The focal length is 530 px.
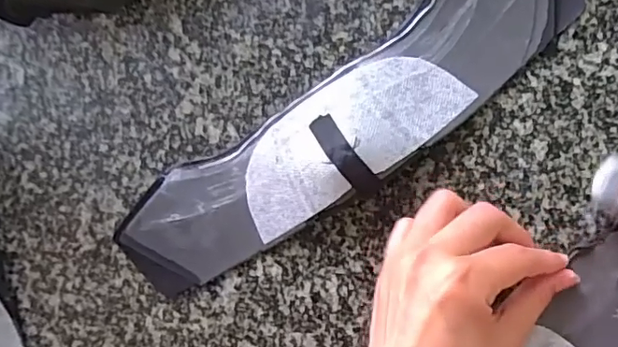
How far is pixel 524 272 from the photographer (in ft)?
0.81

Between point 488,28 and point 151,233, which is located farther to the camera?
point 151,233

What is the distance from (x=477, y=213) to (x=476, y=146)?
0.06m

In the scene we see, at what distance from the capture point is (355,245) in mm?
326

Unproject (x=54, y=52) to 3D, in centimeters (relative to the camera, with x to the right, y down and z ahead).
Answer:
(-16.9, -8.0, 40.1)

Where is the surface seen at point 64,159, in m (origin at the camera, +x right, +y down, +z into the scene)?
(-0.164, -0.008, 0.398)

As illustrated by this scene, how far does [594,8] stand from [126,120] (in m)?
0.30

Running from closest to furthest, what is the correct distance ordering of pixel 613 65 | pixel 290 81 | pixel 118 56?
pixel 613 65 < pixel 290 81 < pixel 118 56

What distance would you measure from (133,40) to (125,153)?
0.246ft

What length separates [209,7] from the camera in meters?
0.36

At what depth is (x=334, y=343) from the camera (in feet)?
1.07

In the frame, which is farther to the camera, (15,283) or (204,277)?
(15,283)

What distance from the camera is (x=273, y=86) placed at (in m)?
0.35

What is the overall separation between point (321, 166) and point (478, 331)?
0.12 m

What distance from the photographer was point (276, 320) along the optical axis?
0.34 meters

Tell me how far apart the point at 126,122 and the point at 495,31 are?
9.66 inches

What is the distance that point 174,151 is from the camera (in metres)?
0.37

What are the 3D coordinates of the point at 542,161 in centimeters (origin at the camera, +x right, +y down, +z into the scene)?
(13.5, -0.7, 29.1)

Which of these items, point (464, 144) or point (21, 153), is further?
point (21, 153)

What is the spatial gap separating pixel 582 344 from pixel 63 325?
13.39 inches

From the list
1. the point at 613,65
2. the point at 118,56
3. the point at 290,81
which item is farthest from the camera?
the point at 118,56

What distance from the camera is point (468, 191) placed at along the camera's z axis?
30.4 cm

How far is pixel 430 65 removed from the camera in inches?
12.18
